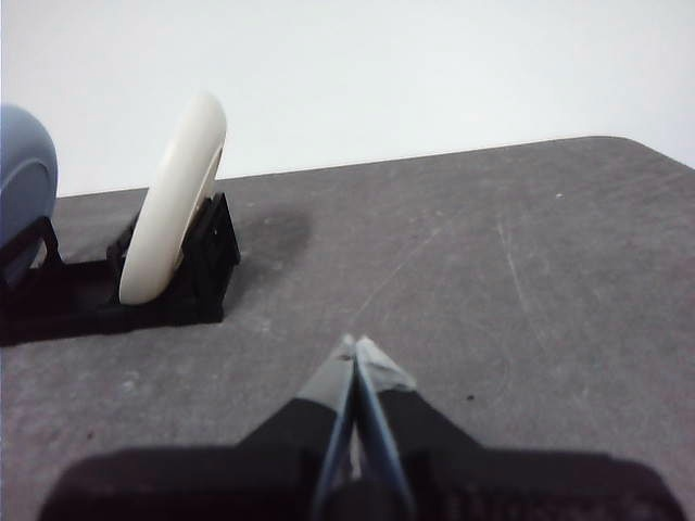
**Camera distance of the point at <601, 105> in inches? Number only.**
29.5

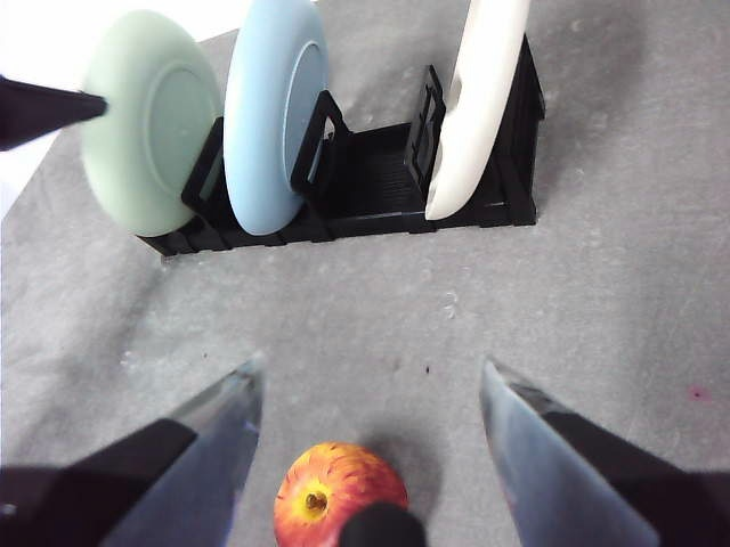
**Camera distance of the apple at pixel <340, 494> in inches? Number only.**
10.7

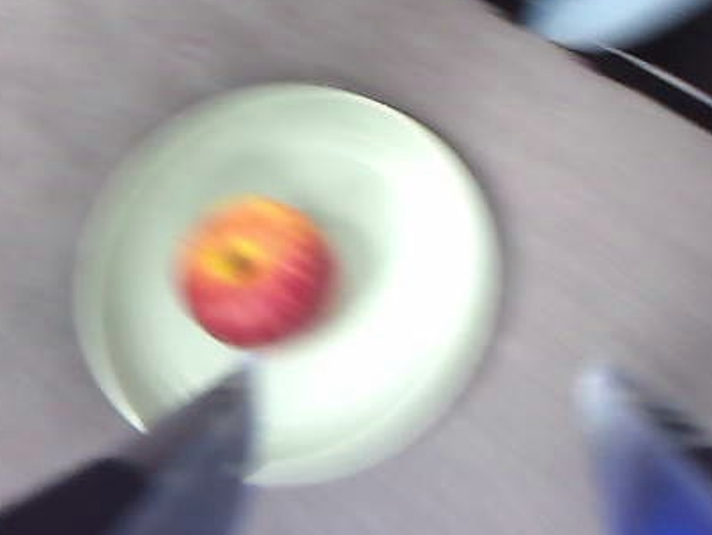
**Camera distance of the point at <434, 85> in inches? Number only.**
17.3

